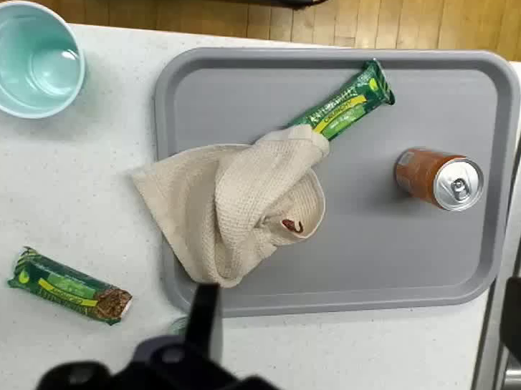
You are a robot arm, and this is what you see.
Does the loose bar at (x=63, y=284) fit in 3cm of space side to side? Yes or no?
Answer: No
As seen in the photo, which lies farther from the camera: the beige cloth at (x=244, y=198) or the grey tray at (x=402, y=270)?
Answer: The grey tray is farther.
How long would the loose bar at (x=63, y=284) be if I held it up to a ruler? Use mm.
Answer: 130mm end to end.
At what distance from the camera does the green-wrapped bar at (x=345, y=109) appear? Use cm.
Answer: Roughly 56.8cm from the viewpoint.
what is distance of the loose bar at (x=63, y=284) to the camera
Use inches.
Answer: About 22.9in.
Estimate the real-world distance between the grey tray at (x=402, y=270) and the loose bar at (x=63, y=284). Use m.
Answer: Around 0.403m, point to point.
